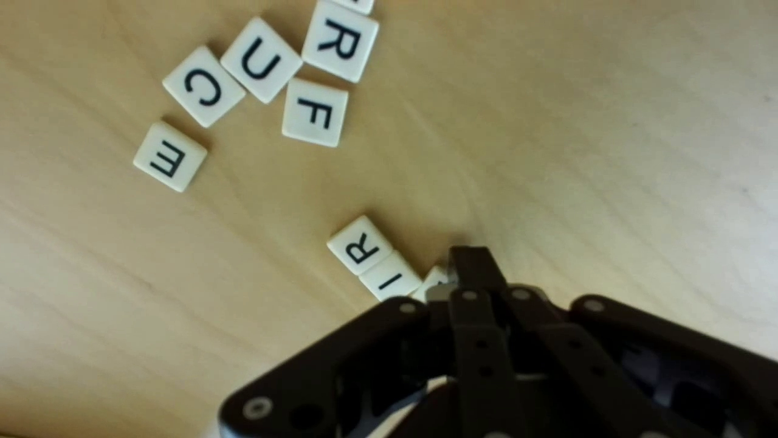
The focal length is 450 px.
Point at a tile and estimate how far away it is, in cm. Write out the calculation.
Pixel: (201, 86)
Edge pixels: (182, 106), (224, 69)
Size in pixels = sqrt((224 - 182)**2 + (106 - 69)**2) = 56 px
True size ~ 1.8 cm
Distance from the camera = focal length * true size / size in pixels = 450 * 1.8 / 56 = 14.5 cm
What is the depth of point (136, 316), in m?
0.18
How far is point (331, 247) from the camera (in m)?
0.17
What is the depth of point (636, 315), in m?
0.12
